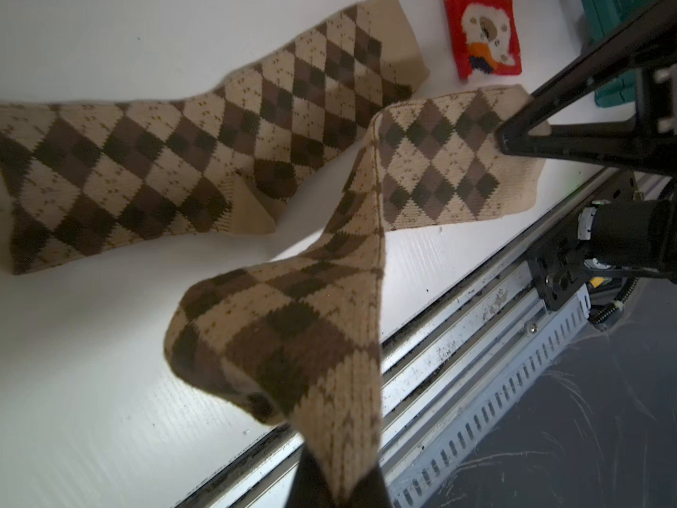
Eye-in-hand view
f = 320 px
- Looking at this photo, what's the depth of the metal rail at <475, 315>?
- 29.6 centimeters
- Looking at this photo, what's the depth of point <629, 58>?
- 14.1 centimeters
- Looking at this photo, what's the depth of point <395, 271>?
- 26.0 centimeters
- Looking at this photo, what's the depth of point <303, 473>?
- 6.9 centimeters
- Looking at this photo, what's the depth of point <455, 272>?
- 28.6 centimeters
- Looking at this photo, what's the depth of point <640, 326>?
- 40.7 centimeters
